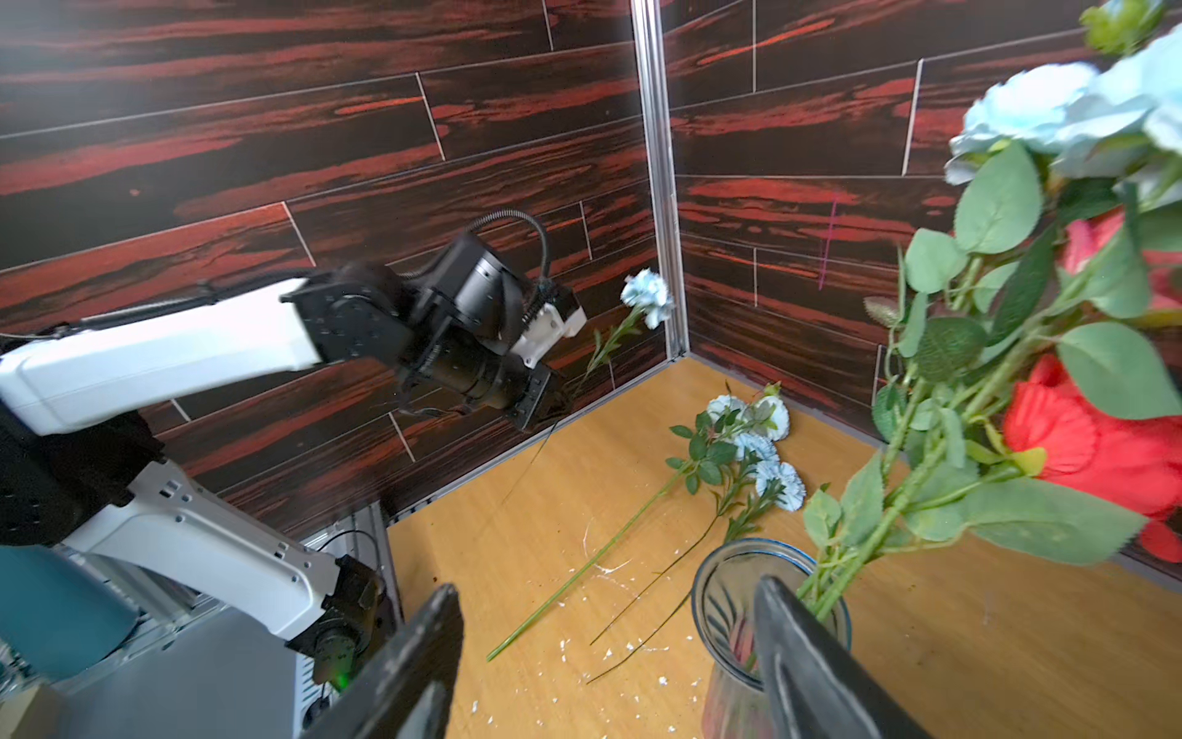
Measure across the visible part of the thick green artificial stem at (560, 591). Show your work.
Actual size ~ 38.5 cm
Opposite edges: (488, 661), (691, 466)
Apparent size = sqrt((691 - 488)**2 + (661 - 466)**2) = 281 px
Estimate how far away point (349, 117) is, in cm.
58.6
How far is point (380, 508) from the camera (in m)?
0.773
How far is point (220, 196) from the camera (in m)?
0.541
